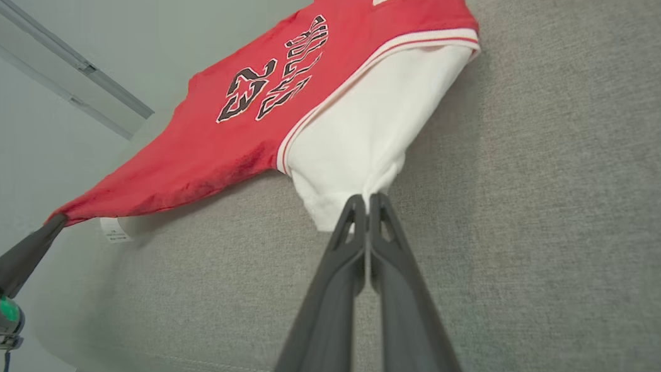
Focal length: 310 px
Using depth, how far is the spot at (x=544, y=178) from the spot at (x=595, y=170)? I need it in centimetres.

1.9

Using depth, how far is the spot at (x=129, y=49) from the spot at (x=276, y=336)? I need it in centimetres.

103.8

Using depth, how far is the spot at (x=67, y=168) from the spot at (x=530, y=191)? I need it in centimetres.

111.6

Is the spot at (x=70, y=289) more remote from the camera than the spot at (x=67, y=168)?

no

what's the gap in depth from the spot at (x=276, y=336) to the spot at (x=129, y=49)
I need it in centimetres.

73.2

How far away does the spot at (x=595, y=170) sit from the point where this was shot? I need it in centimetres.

11.7

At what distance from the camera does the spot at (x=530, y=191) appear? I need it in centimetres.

13.0

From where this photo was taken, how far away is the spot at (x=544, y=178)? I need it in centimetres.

12.9

